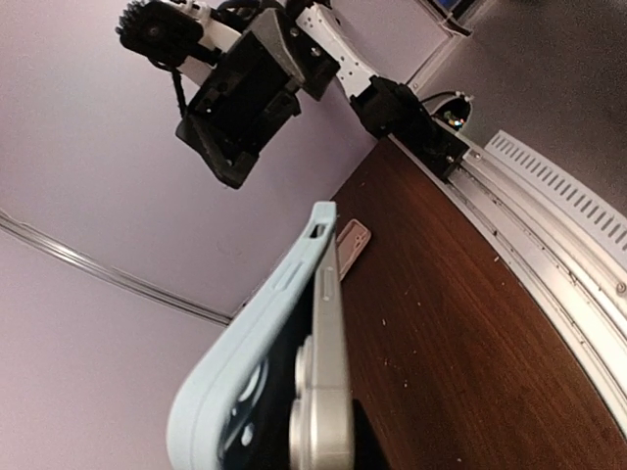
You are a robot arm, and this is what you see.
The estimated depth of the spot at pixel [152, 52] from the camera is seventeen centimetres.
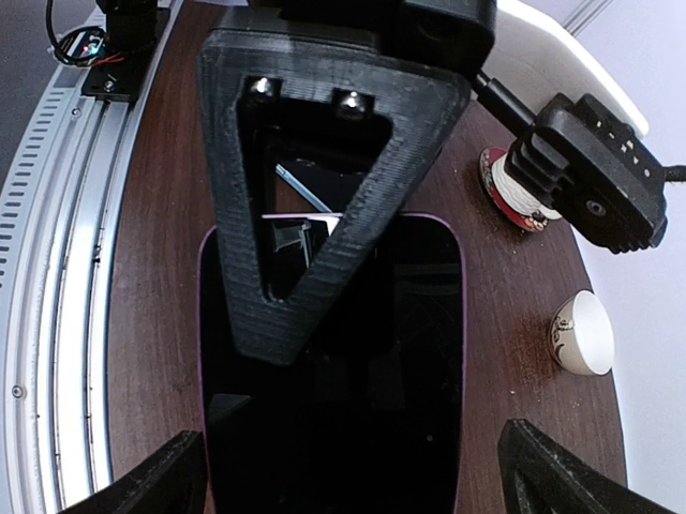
The estimated depth of the spot at pixel [274, 127] from the camera is nine centimetres.
